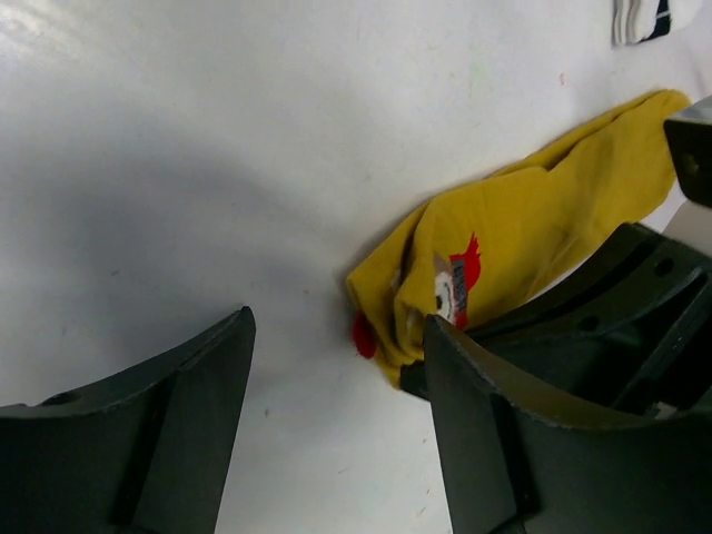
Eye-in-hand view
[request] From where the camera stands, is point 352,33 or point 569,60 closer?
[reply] Point 352,33
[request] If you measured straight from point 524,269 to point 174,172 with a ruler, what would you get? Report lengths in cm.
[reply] 17.4 centimetres
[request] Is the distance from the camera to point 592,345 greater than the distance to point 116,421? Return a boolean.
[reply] True
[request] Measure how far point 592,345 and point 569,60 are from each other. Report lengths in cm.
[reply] 14.0 centimetres
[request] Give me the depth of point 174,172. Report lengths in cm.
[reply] 12.4 centimetres
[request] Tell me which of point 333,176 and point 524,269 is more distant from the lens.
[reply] Point 524,269
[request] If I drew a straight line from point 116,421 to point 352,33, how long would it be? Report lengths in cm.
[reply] 13.1 centimetres
